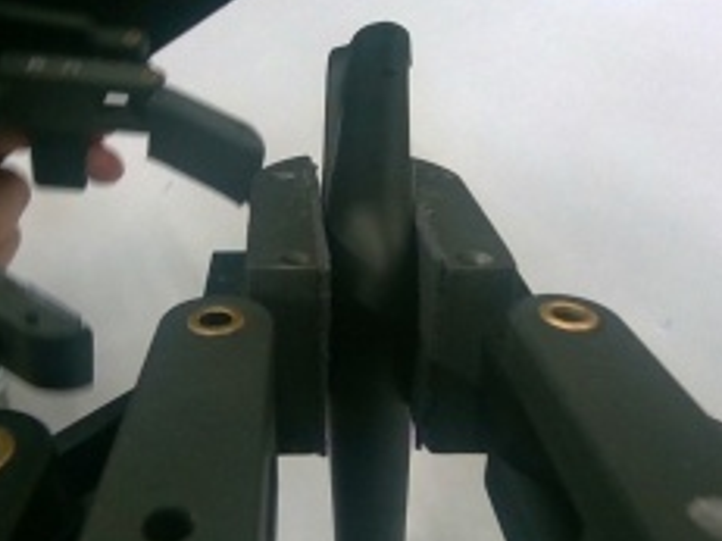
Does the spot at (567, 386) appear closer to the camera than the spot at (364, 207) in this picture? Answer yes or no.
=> yes
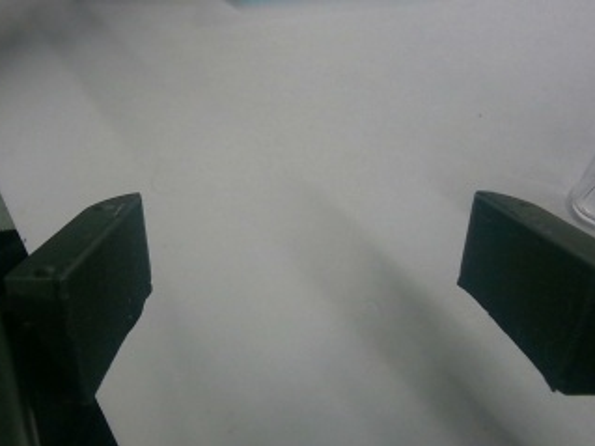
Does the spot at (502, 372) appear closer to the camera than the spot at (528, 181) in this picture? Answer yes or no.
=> yes
